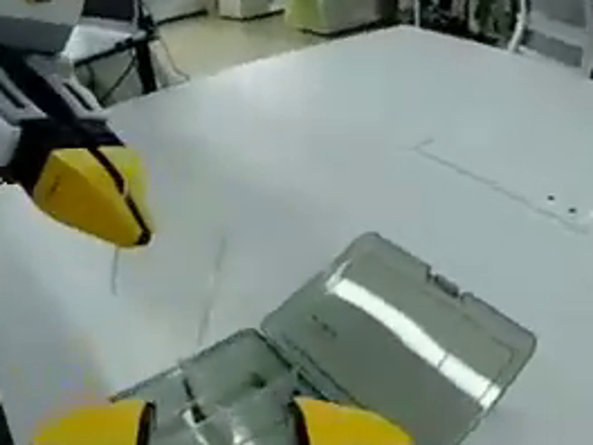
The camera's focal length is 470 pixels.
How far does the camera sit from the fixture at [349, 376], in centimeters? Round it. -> about 30 cm
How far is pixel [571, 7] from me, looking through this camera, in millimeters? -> about 1730 mm
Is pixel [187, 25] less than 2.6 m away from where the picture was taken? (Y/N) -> N
